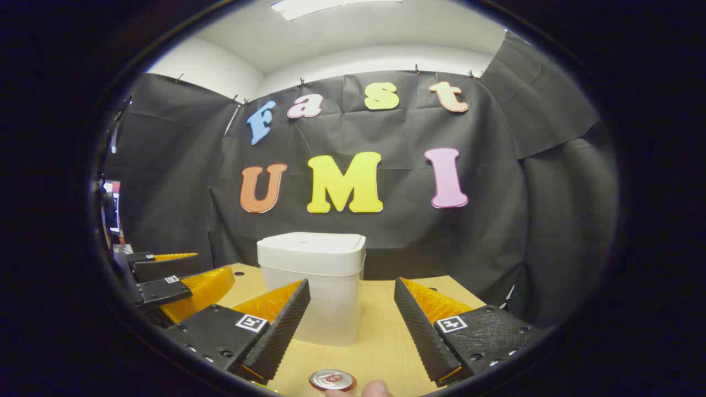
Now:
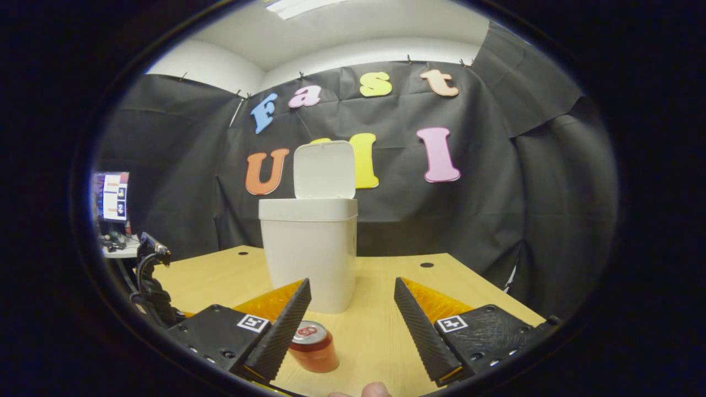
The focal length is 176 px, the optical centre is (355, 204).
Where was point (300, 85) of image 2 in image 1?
[300, 93]
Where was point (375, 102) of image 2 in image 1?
[381, 117]
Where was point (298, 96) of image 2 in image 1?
[297, 106]
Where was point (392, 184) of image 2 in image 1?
[397, 209]
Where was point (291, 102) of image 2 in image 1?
[290, 112]
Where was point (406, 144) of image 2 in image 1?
[412, 165]
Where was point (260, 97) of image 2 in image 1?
[258, 104]
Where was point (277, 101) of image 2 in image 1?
[275, 110]
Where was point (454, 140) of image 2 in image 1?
[462, 162]
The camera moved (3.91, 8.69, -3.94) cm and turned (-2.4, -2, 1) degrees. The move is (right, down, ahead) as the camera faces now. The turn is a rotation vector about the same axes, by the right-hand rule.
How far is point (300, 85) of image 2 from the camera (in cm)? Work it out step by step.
Same point in image 1: (300, 93)
Lens distortion: too large to triangulate
Estimated depth ≈ 96.6 cm
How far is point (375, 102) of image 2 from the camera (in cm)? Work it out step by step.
Same point in image 1: (381, 117)
Lens distortion: too large to triangulate
Estimated depth ≈ 81.4 cm
